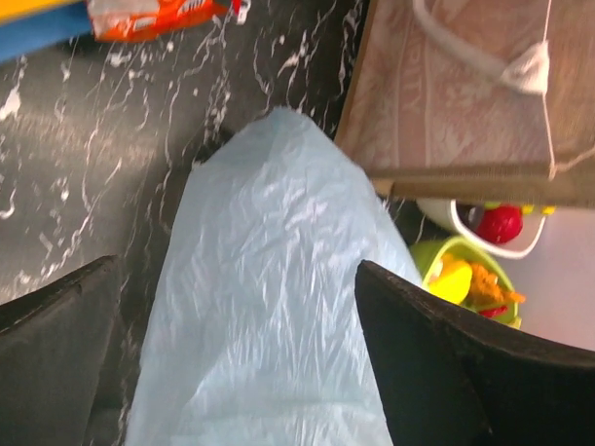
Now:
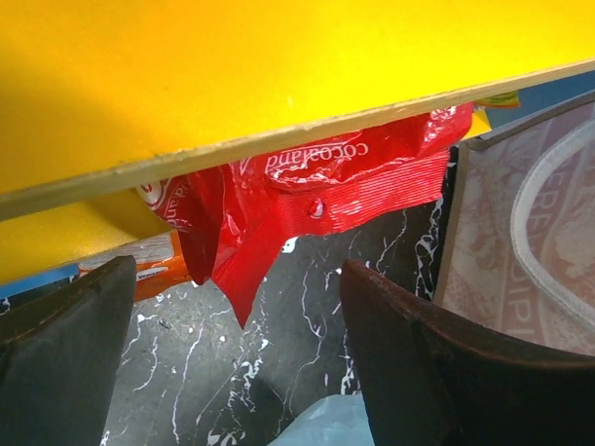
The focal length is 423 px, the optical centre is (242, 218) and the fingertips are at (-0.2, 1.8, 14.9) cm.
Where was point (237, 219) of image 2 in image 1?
out of view
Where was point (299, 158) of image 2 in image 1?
out of view
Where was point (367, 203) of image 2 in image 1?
out of view
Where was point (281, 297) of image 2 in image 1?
[238, 59]
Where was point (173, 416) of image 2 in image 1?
[166, 149]
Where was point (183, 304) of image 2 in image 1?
[163, 65]
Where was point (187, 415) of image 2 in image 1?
[175, 146]
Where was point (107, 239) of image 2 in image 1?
out of view
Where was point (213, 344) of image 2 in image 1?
[189, 96]
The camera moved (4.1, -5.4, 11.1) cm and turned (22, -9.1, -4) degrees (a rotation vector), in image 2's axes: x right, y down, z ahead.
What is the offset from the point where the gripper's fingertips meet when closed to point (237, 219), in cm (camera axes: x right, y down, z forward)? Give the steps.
Same point in image 1: out of view, so can't triangulate
Depth ≈ 13.0 cm
Right of the camera = (x - centre x) * depth / focal length = (237 - 242) * 13.0 / 423 = -0.2 cm
Down from the camera = (y - centre y) * depth / focal length = (219 - 218) * 13.0 / 423 = 0.0 cm
Offset = (right, down, depth) - fingertips = (-0.2, 0.0, 13.0) - (-0.2, 1.8, 14.9) = (0.0, -1.8, -1.9) cm
Between the fingers? no
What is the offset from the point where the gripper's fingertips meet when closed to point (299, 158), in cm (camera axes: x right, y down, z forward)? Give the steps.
Same point in image 1: out of view, so can't triangulate
Depth ≈ 15.2 cm
Right of the camera = (x - centre x) * depth / focal length = (299 - 242) * 15.2 / 423 = 2.0 cm
Down from the camera = (y - centre y) * depth / focal length = (158 - 218) * 15.2 / 423 = -2.2 cm
Offset = (right, down, depth) - fingertips = (2.0, -2.2, 15.2) - (-0.2, 1.8, 14.9) = (2.2, -4.0, 0.3) cm
Between the fingers? no
